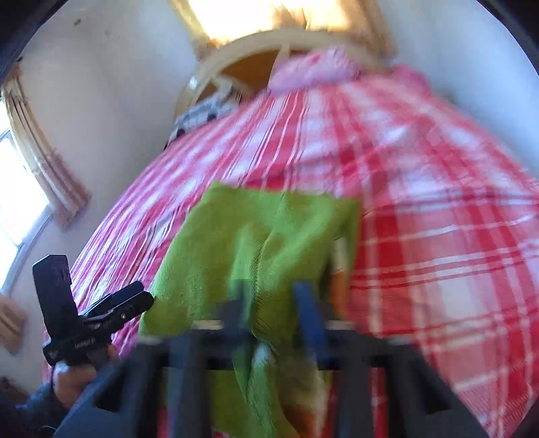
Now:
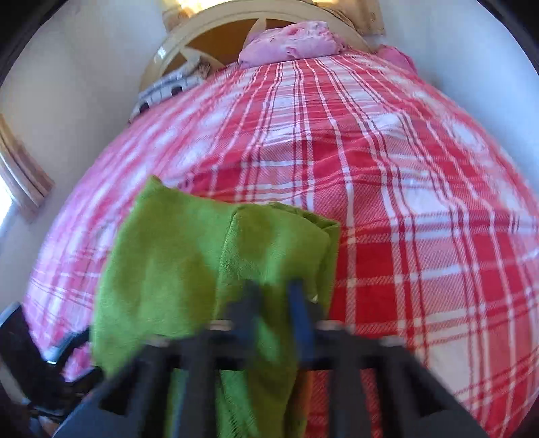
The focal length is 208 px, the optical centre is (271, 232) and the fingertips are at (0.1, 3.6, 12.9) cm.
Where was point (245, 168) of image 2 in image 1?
[288, 176]
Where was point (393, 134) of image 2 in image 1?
[401, 144]
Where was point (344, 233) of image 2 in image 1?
[363, 213]
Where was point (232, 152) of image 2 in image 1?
[276, 164]
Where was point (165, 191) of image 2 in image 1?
[228, 187]
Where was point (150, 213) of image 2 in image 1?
[218, 202]
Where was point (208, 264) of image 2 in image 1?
[264, 233]
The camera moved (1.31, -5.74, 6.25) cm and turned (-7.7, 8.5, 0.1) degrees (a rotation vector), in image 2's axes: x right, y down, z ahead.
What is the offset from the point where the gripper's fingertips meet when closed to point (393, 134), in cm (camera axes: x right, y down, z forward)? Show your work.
Match in image 1: (401, 144)
Lens distortion: too large to triangulate
Depth by eye ≈ 22.4 cm
Right of the camera ≈ 16.8 cm
Down from the camera ≈ -13.3 cm
Offset = (right, down, depth) − fingertips = (16.8, -13.3, 22.4) − (0.1, 3.6, 12.9) = (16.7, -16.9, 9.5) cm
Would the fingertips close on that exact spot? no
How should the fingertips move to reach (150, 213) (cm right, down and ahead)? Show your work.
Match in image 1: (218, 202)
Lens distortion: noticeable, but triangulation still works here
Corrected for the turn = (218, 202) rotated by (7.7, -8.5, -0.1) degrees = (181, 170)
Shift in y = 170 − 213 = -43 px
Pixels from centre = 170 − 232 = -62 px
Depth = (focal length × move down − pixels from centre × move ahead) ÷ shift = (208 × (-5.74) − (-62) × 6.25) ÷ (-43) = (-1193.92 − (-387.5)) ÷ (-43) = -806.42 ÷ (-43) = 18.8 cm
Right of the camera ≈ -12.5 cm
Down from the camera ≈ -2.0 cm
Offset = (right, down, depth) − fingertips = (-12.5, -2.0, 18.8) − (0.1, 3.6, 12.9) = (-12.6, -5.6, 5.9) cm
Would the fingertips close on that exact spot? no
